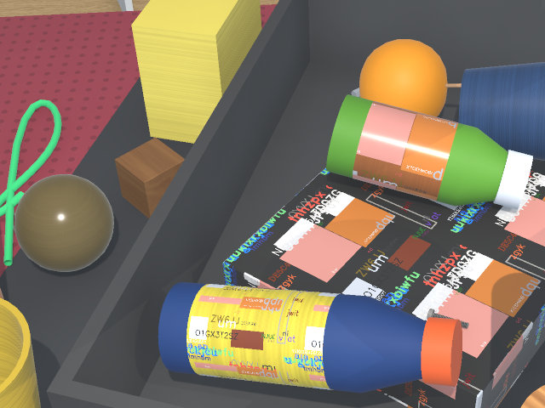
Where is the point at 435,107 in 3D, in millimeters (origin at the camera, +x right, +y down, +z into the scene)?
(103, -61, 620)

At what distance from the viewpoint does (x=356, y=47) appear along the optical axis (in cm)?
70.3

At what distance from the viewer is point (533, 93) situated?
1.820 ft

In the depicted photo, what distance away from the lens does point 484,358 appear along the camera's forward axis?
0.46 meters

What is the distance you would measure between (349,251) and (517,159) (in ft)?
0.33

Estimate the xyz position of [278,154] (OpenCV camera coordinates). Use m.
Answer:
(0.004, -0.033, 0.644)

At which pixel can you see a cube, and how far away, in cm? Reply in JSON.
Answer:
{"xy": [147, 174], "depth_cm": 59.1}

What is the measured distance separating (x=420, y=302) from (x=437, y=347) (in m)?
0.07

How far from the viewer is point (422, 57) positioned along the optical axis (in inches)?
24.12

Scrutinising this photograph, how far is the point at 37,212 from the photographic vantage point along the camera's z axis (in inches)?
21.29

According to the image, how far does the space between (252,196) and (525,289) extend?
190 millimetres

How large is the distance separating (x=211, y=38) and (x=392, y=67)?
0.11 m

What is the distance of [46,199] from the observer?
54.3cm

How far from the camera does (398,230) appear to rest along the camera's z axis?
53.1 centimetres

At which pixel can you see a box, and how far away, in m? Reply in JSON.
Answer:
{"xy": [439, 267], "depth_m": 0.509}

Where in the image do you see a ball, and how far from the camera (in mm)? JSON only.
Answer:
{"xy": [64, 223], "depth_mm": 539}

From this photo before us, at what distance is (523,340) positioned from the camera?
47.6 centimetres
